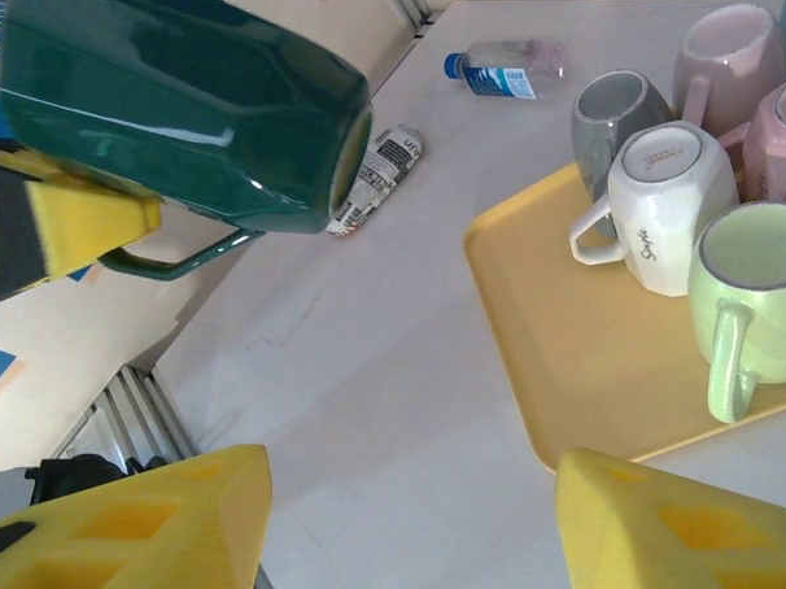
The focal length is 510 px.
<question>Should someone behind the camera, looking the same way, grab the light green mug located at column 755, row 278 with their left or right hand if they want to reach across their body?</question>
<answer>Left.</answer>
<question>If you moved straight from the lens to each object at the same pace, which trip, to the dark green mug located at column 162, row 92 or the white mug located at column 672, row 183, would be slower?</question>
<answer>The white mug.</answer>
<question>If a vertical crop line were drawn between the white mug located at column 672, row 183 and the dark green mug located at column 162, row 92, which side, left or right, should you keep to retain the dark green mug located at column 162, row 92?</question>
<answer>Left.</answer>
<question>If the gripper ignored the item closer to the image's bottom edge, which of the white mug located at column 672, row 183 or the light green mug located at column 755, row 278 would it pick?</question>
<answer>The white mug.</answer>
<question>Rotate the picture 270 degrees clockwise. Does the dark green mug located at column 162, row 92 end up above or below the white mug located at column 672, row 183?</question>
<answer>Below.</answer>
